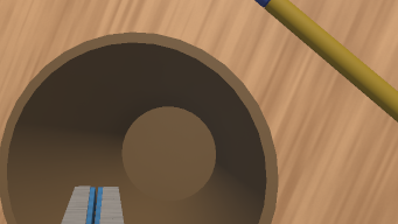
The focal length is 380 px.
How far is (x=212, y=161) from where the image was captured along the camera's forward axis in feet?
0.668

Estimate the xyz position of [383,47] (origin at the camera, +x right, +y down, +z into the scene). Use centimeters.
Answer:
(9.0, -3.2, 20.8)

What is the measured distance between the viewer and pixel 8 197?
106 millimetres

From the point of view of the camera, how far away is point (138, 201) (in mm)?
190

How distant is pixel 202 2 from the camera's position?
0.212 m

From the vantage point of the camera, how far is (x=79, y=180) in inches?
5.94

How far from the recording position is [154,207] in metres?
0.191

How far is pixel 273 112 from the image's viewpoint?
208mm

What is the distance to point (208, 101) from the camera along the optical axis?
0.483 feet

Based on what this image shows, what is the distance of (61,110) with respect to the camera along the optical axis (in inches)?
5.06

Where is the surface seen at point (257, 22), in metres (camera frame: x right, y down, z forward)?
(0.030, -0.047, 0.210)
